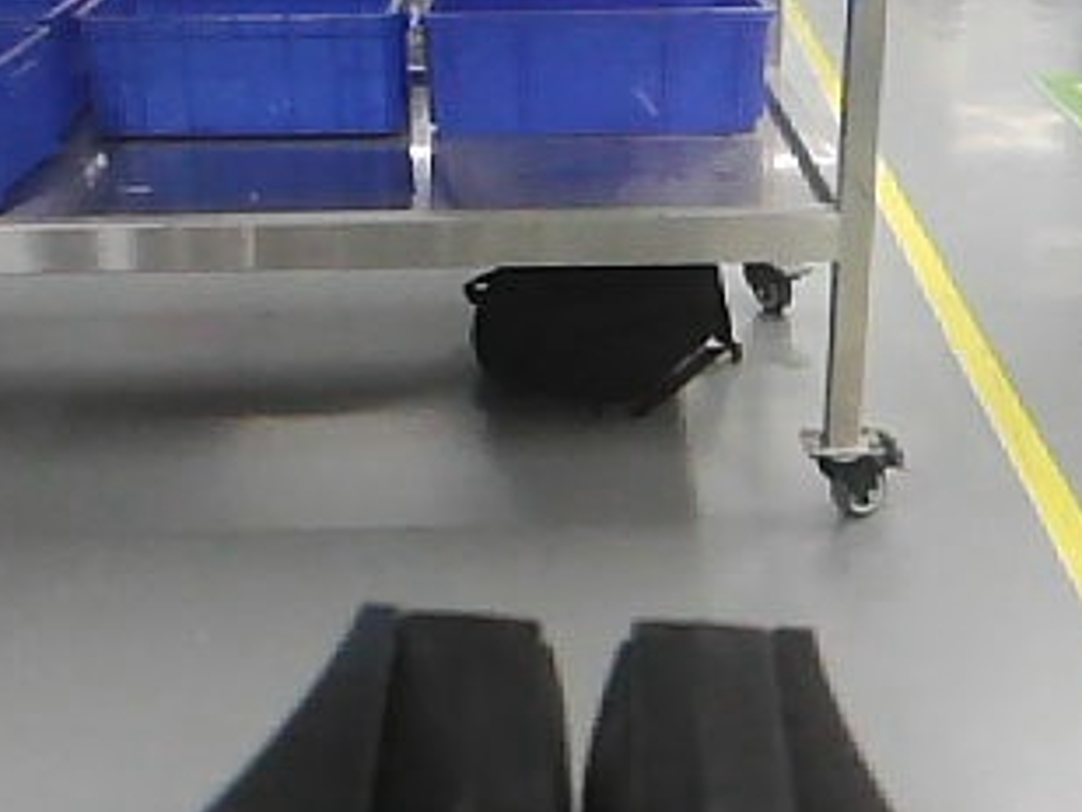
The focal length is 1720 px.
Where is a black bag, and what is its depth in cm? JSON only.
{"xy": [600, 337], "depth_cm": 230.3}
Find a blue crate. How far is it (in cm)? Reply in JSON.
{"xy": [541, 50], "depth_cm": 222.9}
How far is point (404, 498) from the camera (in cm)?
211.1
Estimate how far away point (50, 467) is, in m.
2.202
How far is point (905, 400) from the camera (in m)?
2.366
